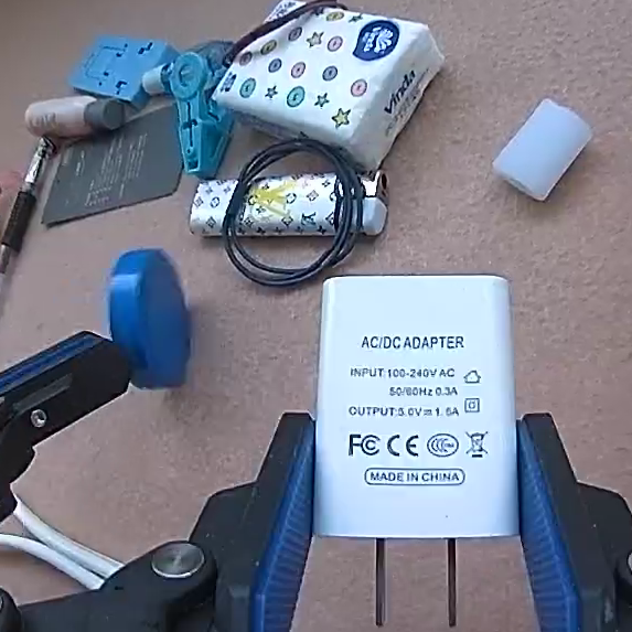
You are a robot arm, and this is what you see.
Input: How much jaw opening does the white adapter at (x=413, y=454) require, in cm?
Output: Probably around 3.2 centimetres.
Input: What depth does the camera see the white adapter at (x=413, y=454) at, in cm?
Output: The camera is 10.6 centimetres from the white adapter at (x=413, y=454).
